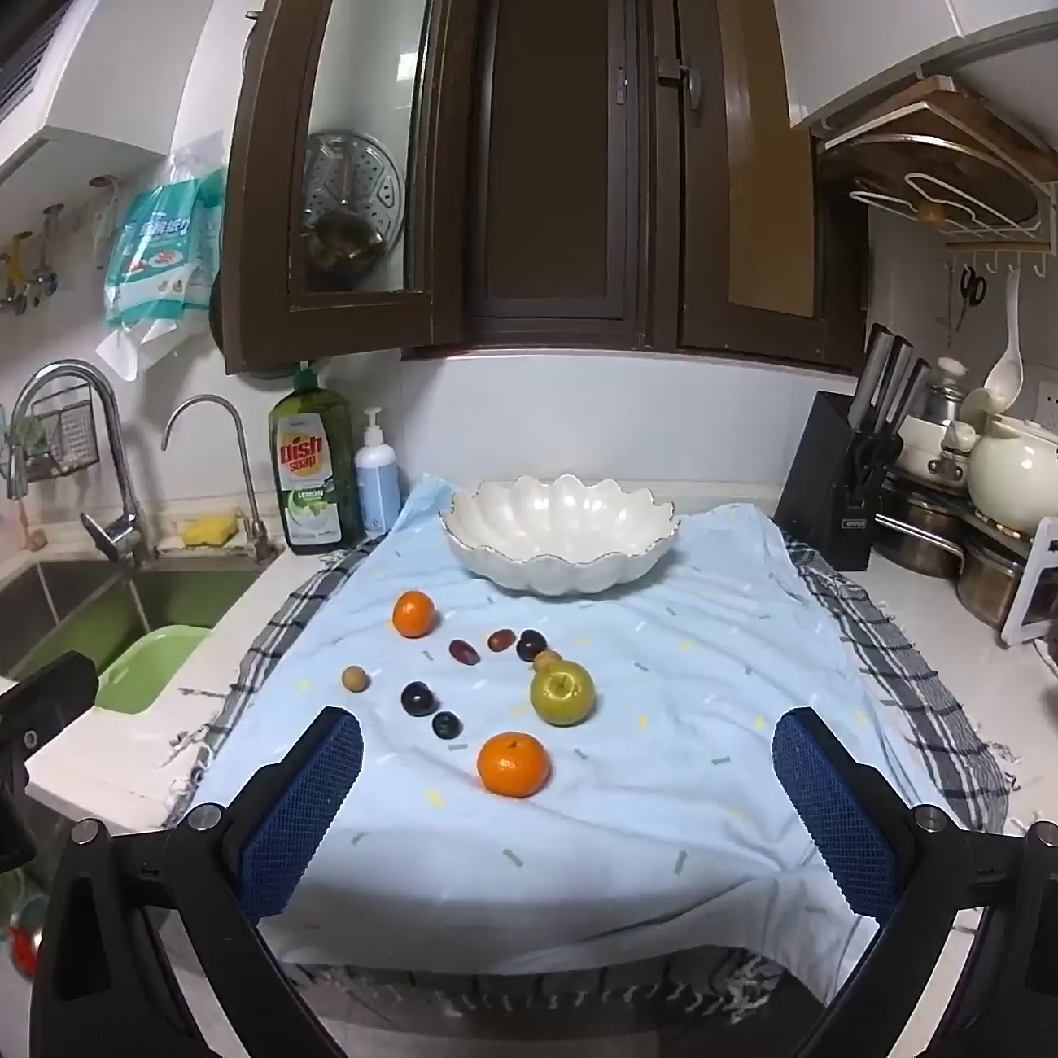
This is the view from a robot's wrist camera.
Input: With the gripper opened to 10 cm, will the green apple fit between the fingers?
[a] No [b] Yes
Output: [b]
Input: dist the light-blue cloth at x=662, y=839 to the white scalloped bowl at x=562, y=538?
[a] 47 cm [b] 22 cm [c] 98 cm
Output: [a]
Input: Hey, which is nearer the camera, the light-blue cloth or the knife block?
[a] the knife block [b] the light-blue cloth
Output: [b]
Input: camera to the green apple distance pls
[a] 19 cm [b] 36 cm
Output: [b]
